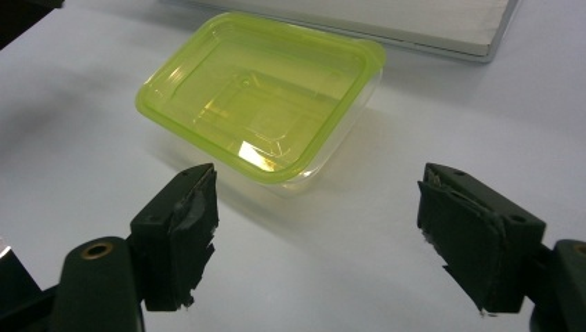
From where this photo was taken, how far away is the spot at pixel column 154, row 245 in cm?
About 6.9 centimeters.
Which is at a greater distance from the camera, the spot at pixel column 389, row 152 or the box at column 264, row 97?
The box at column 264, row 97.
distance from camera to the spot at pixel column 478, row 122 in cm?
About 19.7 centimeters.
